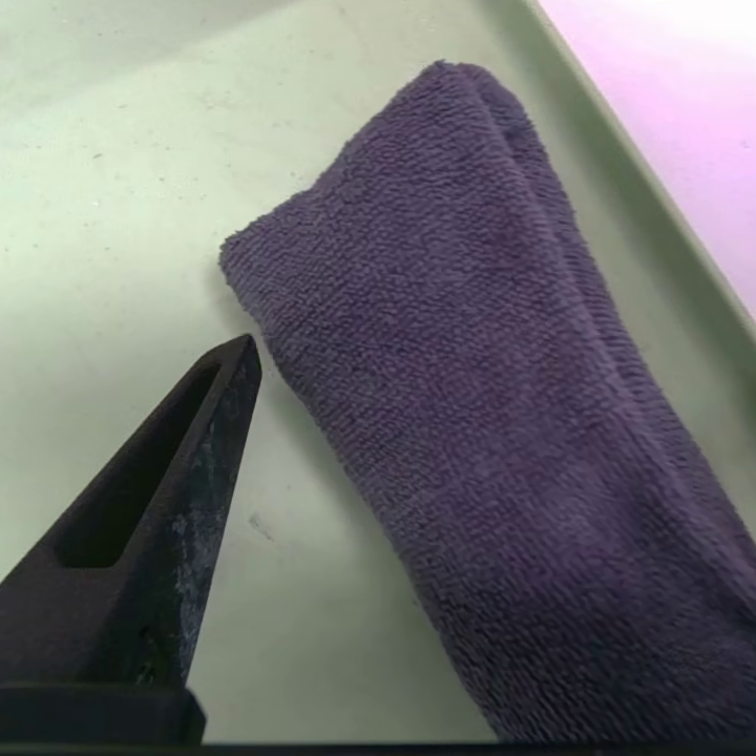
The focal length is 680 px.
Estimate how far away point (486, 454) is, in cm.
10.1
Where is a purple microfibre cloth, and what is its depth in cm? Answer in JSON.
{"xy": [418, 285], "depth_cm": 10.6}
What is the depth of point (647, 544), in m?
0.095
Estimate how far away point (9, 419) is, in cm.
14.3
